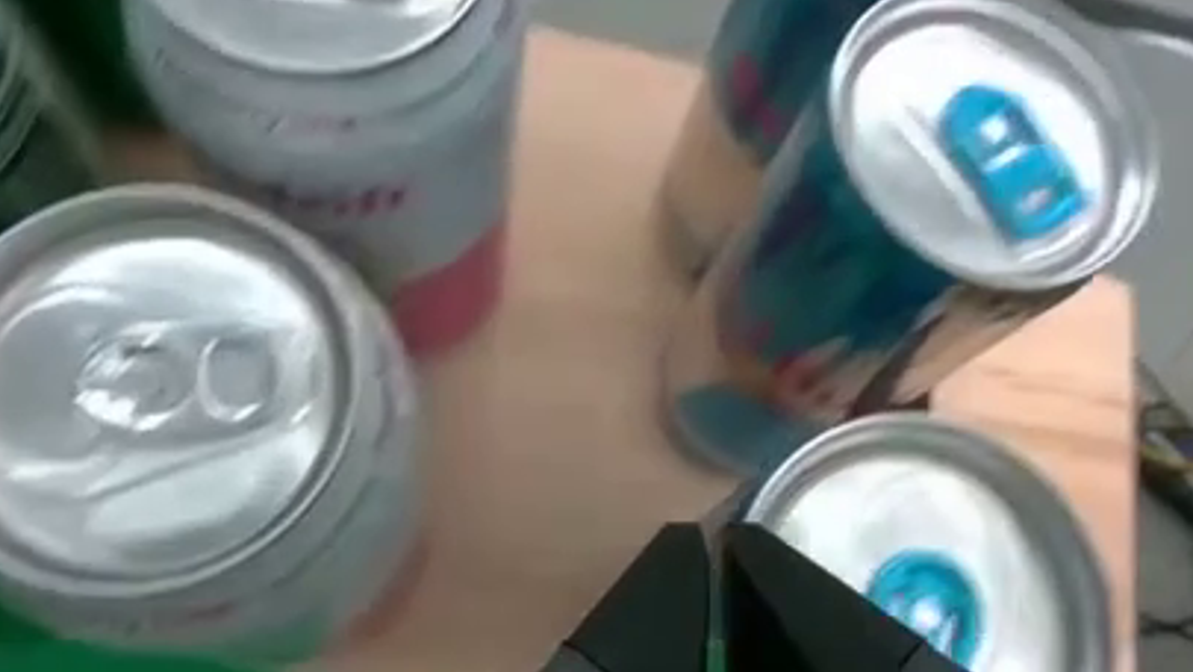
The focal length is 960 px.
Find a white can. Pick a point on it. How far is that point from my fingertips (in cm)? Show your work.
Where the fingertips would meet: pixel (734, 572), depth ≈ 10.9 cm
White can: pixel (163, 414), depth ≈ 11.9 cm
Forward = object depth - fingertip depth = 11.9 - 10.9 = 1.0 cm
Right of the fingertips ≈ -7.0 cm
Down from the fingertips ≈ -1.8 cm
Straight-line distance = sqrt(forward^2 + right^2 + down^2) = sqrt(1.0^2 + (-7.0)^2 + (-1.8)^2) = 7.3 cm
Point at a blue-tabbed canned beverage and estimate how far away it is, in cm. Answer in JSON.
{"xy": [961, 175], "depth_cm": 13.8}
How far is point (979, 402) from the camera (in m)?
0.422
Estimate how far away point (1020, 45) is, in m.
0.147
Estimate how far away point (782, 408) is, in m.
0.195
